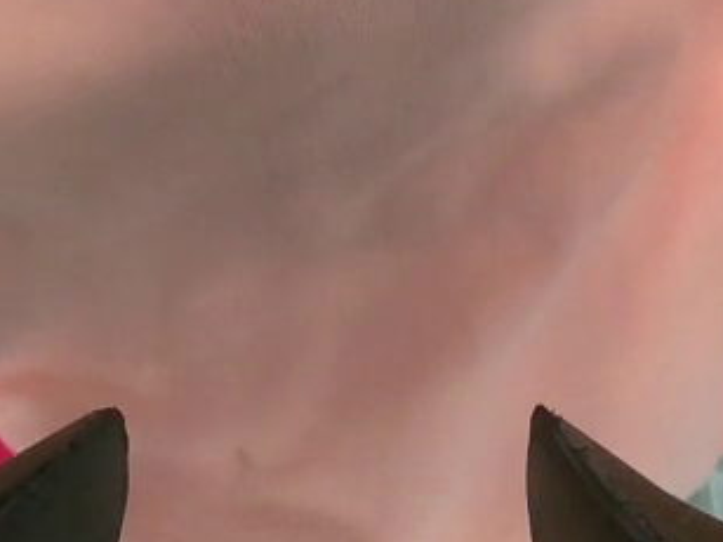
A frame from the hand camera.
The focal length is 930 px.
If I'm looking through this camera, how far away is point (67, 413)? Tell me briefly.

The estimated depth of point (67, 413) from the camera is 6.2 inches.

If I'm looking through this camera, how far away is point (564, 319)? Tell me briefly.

The estimated depth of point (564, 319) from the camera is 7.8 inches.

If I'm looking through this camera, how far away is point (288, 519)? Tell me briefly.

The estimated depth of point (288, 519) from the camera is 7.0 inches.

